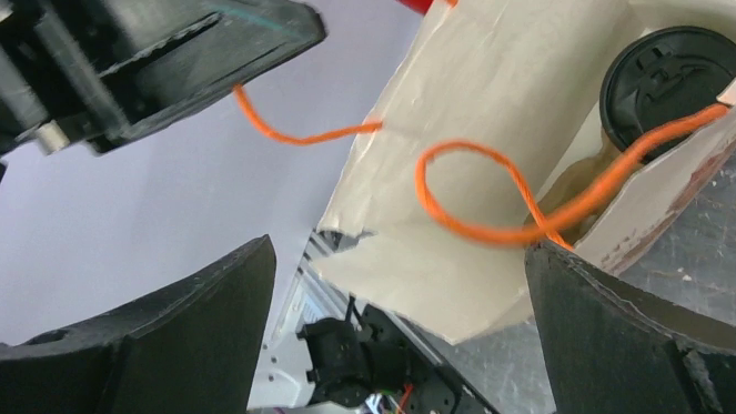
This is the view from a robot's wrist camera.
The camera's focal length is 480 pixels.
How big is the gap between the gripper tips and the black lid at column 669, row 74? Measure in metres. Use a full sentence. Measured from the fingertips, the black lid at column 669, row 74 is 0.243 m away.
